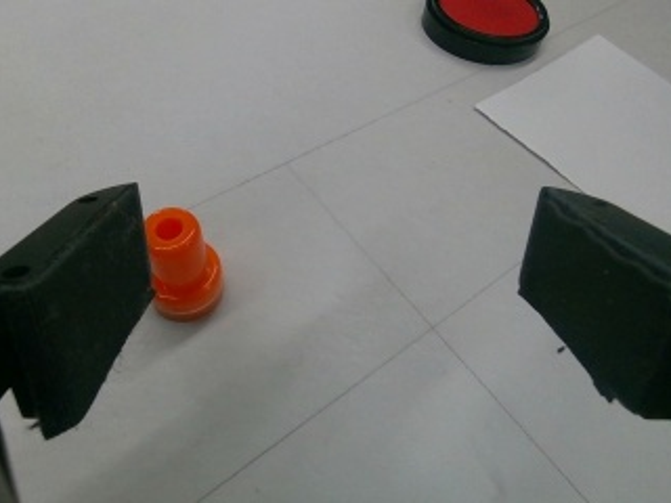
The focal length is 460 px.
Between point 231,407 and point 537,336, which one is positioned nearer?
point 231,407

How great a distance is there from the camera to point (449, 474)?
132 mm

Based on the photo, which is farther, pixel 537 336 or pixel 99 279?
pixel 537 336

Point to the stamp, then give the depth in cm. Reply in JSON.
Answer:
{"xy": [181, 263], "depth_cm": 13.0}

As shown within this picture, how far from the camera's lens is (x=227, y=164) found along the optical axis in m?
0.186

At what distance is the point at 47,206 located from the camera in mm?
164

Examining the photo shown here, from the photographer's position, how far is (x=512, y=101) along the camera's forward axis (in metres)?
0.231

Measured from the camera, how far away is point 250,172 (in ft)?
0.607

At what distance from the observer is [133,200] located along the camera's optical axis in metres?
0.091

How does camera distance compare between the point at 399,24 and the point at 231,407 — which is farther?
the point at 399,24

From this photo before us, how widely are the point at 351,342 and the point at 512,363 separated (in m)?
0.054

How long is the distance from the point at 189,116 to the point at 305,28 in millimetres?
91

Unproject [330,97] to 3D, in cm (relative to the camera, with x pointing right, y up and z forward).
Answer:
(-0.3, 7.4, 21.7)

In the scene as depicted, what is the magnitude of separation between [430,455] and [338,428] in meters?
0.028

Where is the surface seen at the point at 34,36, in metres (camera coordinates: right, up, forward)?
(-0.151, 0.108, 0.216)

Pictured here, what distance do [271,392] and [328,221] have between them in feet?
0.228

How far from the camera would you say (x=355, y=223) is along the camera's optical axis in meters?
0.178

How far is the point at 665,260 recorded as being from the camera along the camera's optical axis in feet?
0.228
